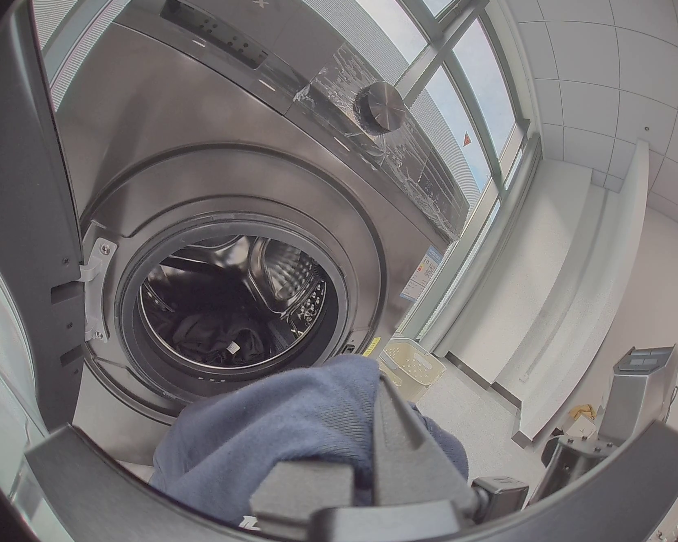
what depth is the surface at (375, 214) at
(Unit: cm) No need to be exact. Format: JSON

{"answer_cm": 27}

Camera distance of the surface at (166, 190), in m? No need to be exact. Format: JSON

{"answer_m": 0.16}

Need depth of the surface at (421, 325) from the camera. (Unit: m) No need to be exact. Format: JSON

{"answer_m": 1.99}

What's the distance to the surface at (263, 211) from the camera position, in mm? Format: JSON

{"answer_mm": 214}

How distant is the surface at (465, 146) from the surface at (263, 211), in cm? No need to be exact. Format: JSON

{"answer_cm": 180}

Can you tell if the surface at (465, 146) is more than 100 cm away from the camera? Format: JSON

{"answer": true}

